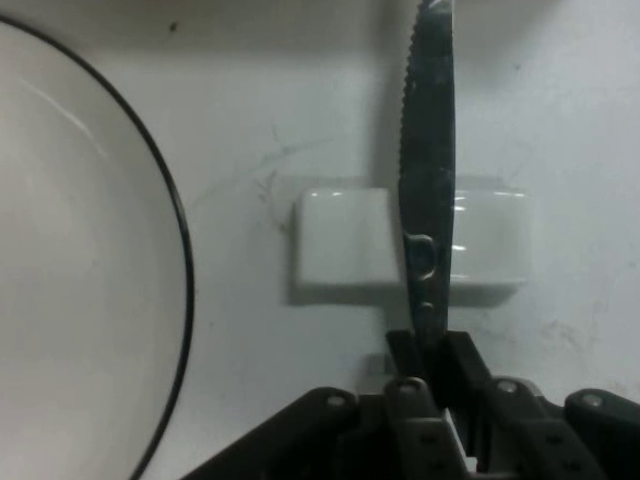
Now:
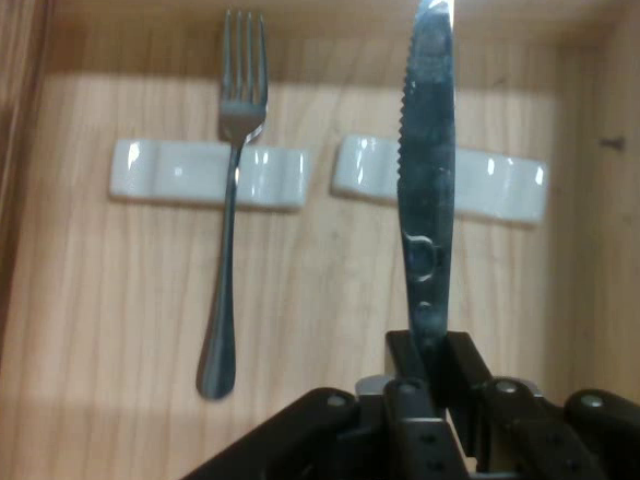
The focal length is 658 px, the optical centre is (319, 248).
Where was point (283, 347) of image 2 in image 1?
out of view
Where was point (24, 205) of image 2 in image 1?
out of view
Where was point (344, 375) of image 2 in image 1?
out of view
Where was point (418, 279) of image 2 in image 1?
moved
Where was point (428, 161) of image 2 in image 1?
moved
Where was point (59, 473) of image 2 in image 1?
out of view
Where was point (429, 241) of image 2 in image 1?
moved
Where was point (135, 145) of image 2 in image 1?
out of view
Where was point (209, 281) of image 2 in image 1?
out of view
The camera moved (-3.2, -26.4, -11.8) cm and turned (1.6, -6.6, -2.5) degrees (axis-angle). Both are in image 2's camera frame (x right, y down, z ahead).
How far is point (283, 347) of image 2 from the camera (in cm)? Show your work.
In image 1: out of view, so can't triangulate
Depth by eye ≈ 37.1 cm
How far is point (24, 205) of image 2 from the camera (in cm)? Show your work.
In image 1: out of view, so can't triangulate
Depth by eye ≈ 29.9 cm
